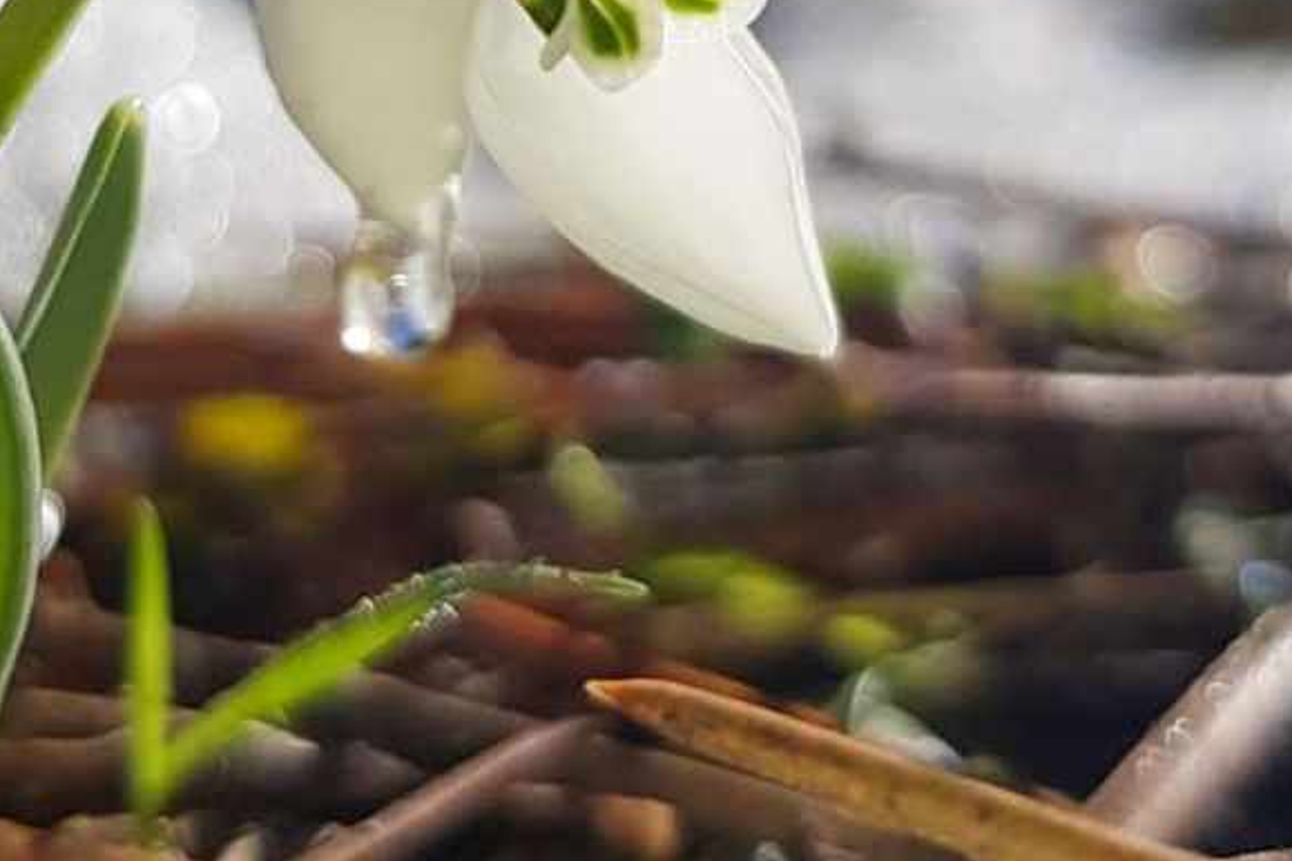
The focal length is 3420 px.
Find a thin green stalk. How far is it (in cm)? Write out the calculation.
Pixel: (148, 665)
Endpoints: (143, 835), (148, 500)
Size in pixels = √((148 - 143)² + (835 - 500)²) = 335 px
Actual size ≈ 1.6 cm
Depth = focal length · actual size / size in pixels = 3420 · 1.6 / 335 = 16.3 cm
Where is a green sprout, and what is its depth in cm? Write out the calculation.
Pixel: (293, 659)
Endpoints: (128, 717), (637, 583)
Size in pixels = √((637 - 128)² + (717 - 583)²) = 526 px
Actual size ≈ 2.4 cm
Depth = focal length · actual size / size in pixels = 3420 · 2.4 / 526 = 15.6 cm
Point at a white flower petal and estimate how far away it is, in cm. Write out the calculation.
Pixel: (663, 175)
Endpoints: (480, 36), (837, 317)
Size in pixels = √((837 - 480)² + (317 - 36)²) = 454 px
Actual size ≈ 1.8 cm
Depth = focal length · actual size / size in pixels = 3420 · 1.8 / 454 = 13.6 cm
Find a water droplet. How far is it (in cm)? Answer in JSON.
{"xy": [400, 284], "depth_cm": 15.3}
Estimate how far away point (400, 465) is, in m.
0.209
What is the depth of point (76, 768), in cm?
16.3
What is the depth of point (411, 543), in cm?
19.9
